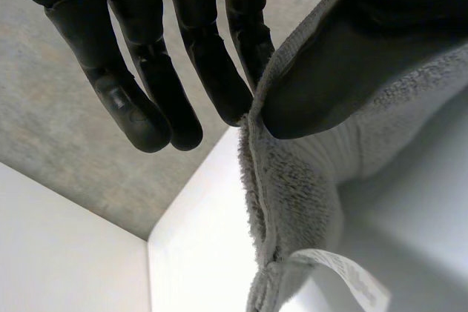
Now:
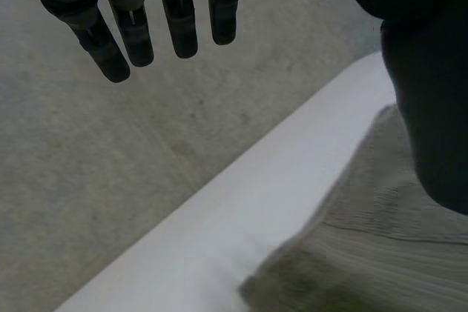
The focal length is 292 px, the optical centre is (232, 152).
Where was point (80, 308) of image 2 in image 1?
[208, 174]
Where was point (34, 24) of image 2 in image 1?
out of view
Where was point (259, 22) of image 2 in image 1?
out of view
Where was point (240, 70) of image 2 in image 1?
out of view
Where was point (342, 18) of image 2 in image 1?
out of view
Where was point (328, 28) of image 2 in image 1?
out of view
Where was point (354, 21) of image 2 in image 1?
out of view
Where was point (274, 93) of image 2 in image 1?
out of view
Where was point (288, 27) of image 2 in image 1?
out of view
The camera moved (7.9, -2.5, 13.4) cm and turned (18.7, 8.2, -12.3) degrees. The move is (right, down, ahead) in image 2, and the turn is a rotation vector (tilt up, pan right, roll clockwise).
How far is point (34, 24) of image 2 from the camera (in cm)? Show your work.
Same point in image 1: out of view, so can't triangulate
Estimated depth ≈ 56.6 cm
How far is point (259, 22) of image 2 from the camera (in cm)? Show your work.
Same point in image 1: out of view, so can't triangulate
Estimated depth ≈ 77.8 cm
